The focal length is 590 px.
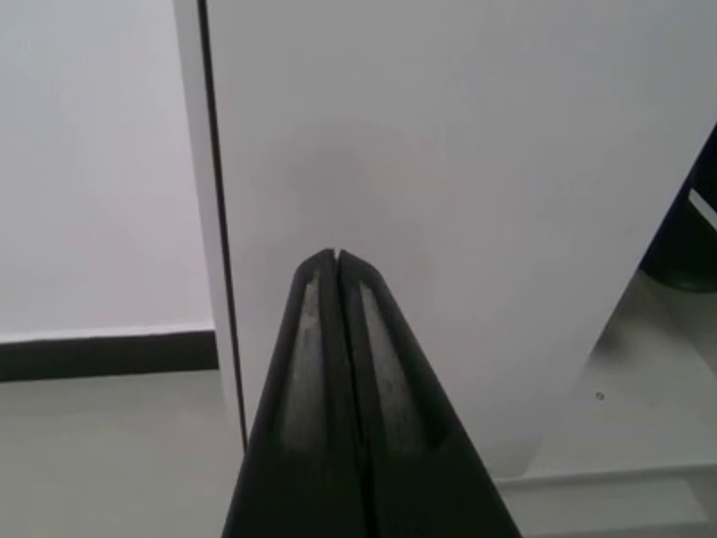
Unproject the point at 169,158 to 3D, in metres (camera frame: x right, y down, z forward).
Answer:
(-0.161, -0.094, 0.488)

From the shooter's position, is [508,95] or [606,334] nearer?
[508,95]

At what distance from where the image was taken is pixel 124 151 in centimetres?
47.7

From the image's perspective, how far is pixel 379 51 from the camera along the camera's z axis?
207 mm

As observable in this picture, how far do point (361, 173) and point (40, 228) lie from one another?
15.73 inches

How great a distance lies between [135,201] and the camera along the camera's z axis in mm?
510

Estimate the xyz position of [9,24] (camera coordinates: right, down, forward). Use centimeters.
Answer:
(-24.8, -17.5, 39.9)

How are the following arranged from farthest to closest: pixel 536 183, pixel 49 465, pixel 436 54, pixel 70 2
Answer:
pixel 49 465 → pixel 70 2 → pixel 536 183 → pixel 436 54

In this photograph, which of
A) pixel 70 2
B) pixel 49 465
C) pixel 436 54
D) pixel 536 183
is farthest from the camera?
pixel 49 465

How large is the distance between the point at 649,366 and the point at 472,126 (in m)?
0.423

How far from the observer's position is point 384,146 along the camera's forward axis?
23.2cm

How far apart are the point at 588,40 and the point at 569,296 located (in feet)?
0.456

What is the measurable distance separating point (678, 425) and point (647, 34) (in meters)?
0.402

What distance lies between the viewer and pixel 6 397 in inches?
23.69

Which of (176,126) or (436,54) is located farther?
(176,126)

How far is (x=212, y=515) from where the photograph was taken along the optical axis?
53.8 centimetres

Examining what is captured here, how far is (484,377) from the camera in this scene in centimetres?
35.6

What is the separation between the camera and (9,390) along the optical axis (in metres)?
0.610

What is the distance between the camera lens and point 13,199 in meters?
0.487

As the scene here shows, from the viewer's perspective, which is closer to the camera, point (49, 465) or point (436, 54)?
point (436, 54)

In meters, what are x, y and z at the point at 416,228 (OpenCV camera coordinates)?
(0.025, -0.018, 0.265)

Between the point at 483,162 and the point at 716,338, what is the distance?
42.3cm

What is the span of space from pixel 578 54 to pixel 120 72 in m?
0.339
